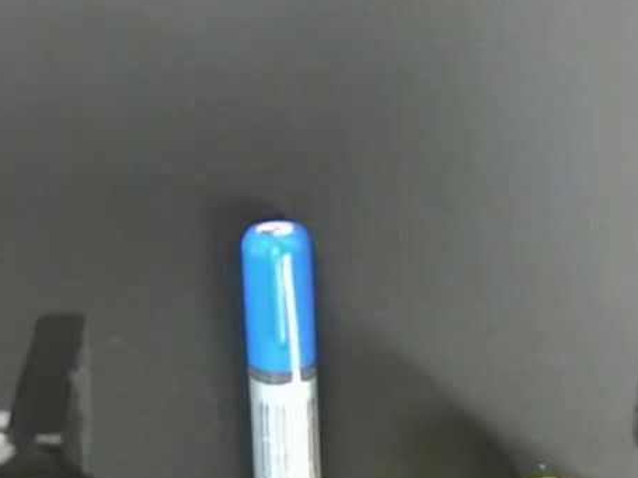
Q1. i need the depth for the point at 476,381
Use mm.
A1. 293 millimeters

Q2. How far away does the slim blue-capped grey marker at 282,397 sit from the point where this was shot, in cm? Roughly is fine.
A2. 27 centimeters

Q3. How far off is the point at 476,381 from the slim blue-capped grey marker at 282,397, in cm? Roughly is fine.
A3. 6 centimeters

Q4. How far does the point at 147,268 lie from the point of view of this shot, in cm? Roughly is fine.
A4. 27 centimeters

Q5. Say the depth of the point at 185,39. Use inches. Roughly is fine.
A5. 10 inches

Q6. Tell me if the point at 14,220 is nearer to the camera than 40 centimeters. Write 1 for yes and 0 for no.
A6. 1

